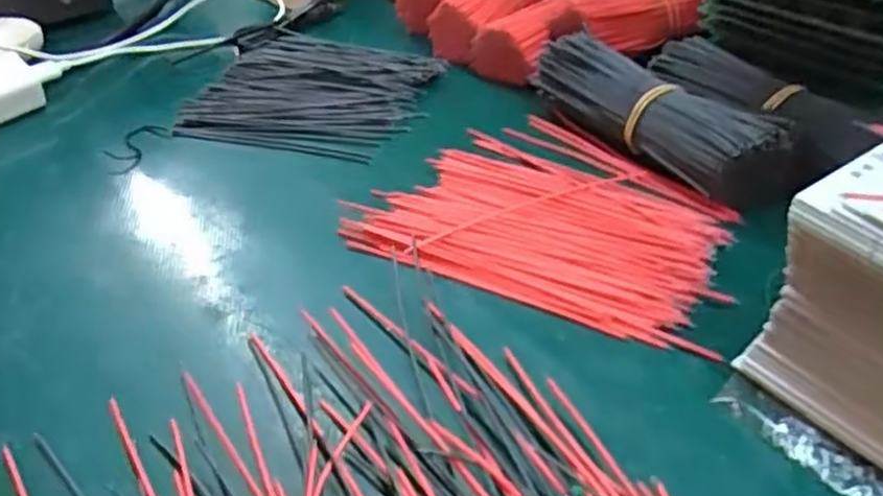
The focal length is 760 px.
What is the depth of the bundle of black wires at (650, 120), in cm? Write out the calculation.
Endpoints: (537, 66), (798, 181)
Actual size ≈ 12.9 cm
Size in the image = √((798 − 537)² + (181 − 66)²) = 285 px
Distance from the camera = focal length × actual size / size in the image = 760 × 12.9 / 285 = 34.4 cm
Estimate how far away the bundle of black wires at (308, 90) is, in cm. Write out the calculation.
Endpoints: (172, 134), (444, 65)
Actual size ≈ 15.7 cm
Size in the image = √((444 − 172)² + (134 − 65)²) = 281 px
Distance from the camera = focal length × actual size / size in the image = 760 × 15.7 / 281 = 42.5 cm
